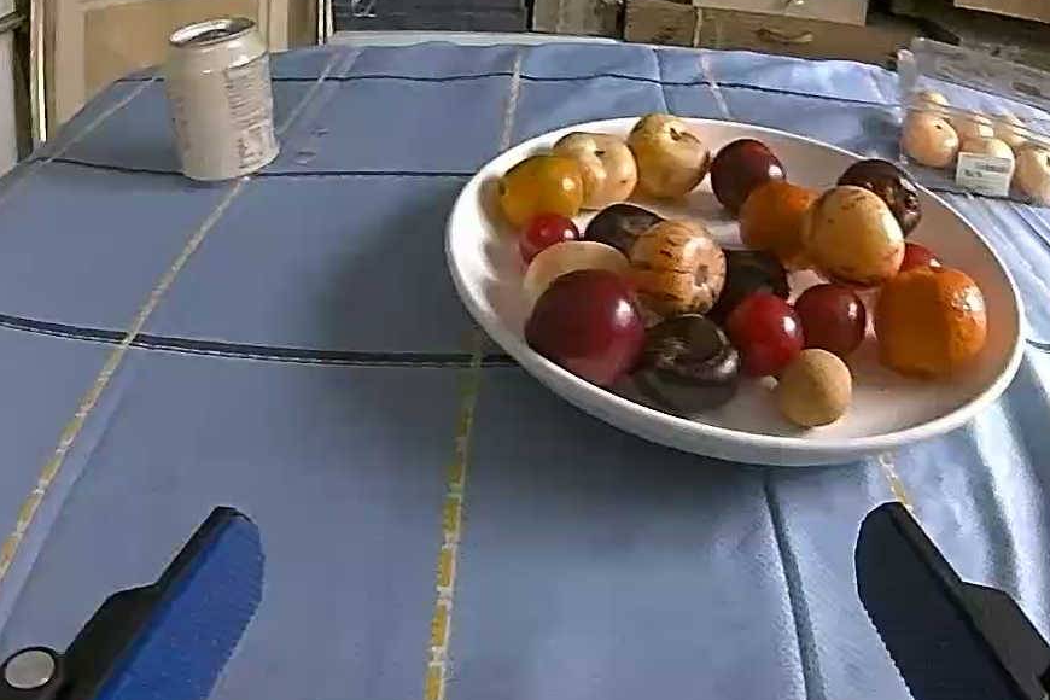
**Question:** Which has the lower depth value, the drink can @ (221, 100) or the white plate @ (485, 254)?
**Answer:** the white plate

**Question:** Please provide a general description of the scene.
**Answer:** A large white dish holding assorted round fruits in red, orange, yellow and dark tones rests on a table covered with a lined cloth. A can stands to the left, and a clear container of pale round items sits at the right. Two gripper fingers are visible at the bottom edge.

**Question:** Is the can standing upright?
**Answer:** Yes, it is upright.

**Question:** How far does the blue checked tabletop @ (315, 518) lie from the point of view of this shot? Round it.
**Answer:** approx. 23 centimetres

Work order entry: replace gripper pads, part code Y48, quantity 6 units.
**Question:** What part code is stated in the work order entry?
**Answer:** Y48

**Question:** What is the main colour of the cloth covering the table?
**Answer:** Blue

